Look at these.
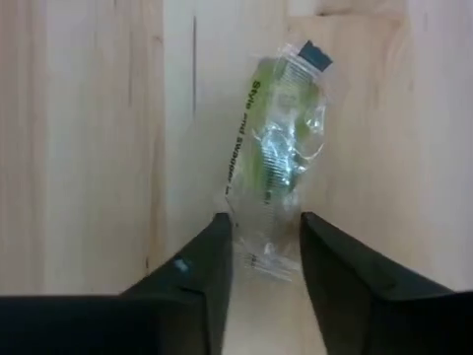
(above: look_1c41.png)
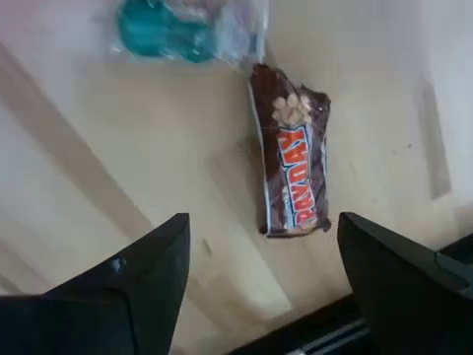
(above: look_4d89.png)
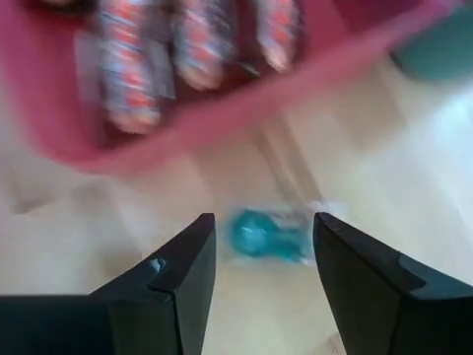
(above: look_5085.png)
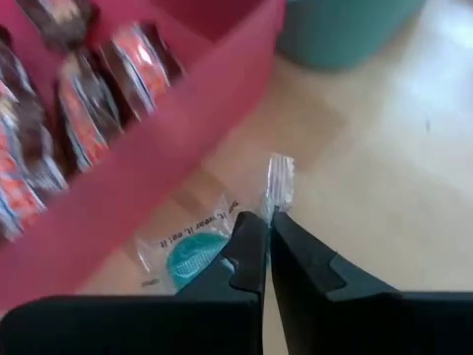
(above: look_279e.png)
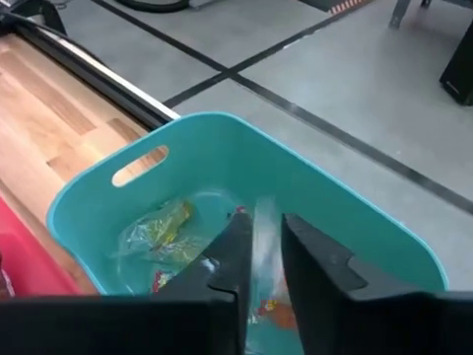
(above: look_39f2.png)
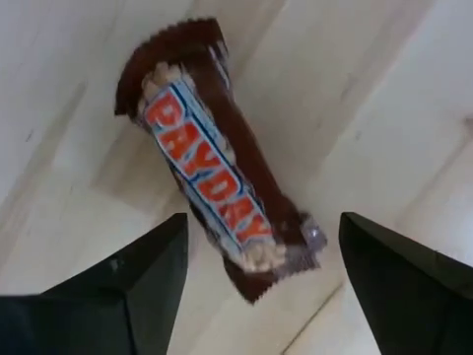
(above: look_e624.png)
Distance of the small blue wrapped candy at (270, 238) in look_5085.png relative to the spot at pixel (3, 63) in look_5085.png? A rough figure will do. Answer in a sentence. Going straight from the spot at pixel (3, 63) in look_5085.png to the small blue wrapped candy at (270, 238) in look_5085.png covers 17 cm.
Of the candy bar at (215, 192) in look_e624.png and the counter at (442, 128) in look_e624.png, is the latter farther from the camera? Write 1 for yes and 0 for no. 1
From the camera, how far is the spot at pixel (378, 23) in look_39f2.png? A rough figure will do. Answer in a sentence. Measured from the camera, the spot at pixel (378, 23) in look_39f2.png is 258 cm away.
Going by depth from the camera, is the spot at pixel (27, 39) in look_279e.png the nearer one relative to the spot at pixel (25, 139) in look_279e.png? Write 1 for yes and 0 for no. 0
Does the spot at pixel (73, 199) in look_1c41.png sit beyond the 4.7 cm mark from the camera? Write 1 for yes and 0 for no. 1
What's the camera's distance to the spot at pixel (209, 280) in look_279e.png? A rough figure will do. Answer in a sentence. Along the camera's viewing axis, the spot at pixel (209, 280) in look_279e.png is 6 cm out.
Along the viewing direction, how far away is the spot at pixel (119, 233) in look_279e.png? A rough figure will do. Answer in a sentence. The picture puts the spot at pixel (119, 233) in look_279e.png at a depth of 15 cm.
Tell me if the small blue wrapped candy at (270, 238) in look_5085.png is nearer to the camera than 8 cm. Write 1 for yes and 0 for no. 0
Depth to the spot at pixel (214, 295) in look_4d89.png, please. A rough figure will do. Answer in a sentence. Along the camera's viewing axis, the spot at pixel (214, 295) in look_4d89.png is 22 cm out.
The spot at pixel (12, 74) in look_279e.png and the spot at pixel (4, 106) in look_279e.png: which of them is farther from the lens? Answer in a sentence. Of the spot at pixel (12, 74) in look_279e.png and the spot at pixel (4, 106) in look_279e.png, the more distant from the viewpoint is the spot at pixel (12, 74) in look_279e.png.
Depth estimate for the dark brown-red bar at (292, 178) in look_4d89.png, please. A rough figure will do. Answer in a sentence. The z-distance from the camera to the dark brown-red bar at (292, 178) in look_4d89.png is 16 cm.
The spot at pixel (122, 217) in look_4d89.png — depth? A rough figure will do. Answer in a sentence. The distance between the lens and the spot at pixel (122, 217) in look_4d89.png is 18 cm.
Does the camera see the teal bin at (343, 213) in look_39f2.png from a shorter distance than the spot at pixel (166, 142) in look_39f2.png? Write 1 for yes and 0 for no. 1
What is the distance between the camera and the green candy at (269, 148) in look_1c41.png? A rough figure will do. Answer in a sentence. The picture puts the green candy at (269, 148) in look_1c41.png at a depth of 10 cm.
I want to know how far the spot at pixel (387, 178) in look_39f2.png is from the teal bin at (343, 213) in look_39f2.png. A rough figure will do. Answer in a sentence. The direct distance between the spot at pixel (387, 178) in look_39f2.png and the teal bin at (343, 213) in look_39f2.png works out to 144 cm.
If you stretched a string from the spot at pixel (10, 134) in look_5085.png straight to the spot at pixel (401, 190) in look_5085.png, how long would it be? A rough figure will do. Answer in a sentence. Measured point to point, the spot at pixel (10, 134) in look_5085.png and the spot at pixel (401, 190) in look_5085.png are 22 cm apart.
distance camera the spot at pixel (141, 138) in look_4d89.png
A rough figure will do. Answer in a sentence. Seen from the camera, the spot at pixel (141, 138) in look_4d89.png lies at a depth of 17 cm.
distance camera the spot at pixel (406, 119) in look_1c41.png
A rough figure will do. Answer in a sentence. Along the camera's viewing axis, the spot at pixel (406, 119) in look_1c41.png is 11 cm out.
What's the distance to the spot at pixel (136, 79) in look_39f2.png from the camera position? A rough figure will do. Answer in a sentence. The picture puts the spot at pixel (136, 79) in look_39f2.png at a depth of 196 cm.
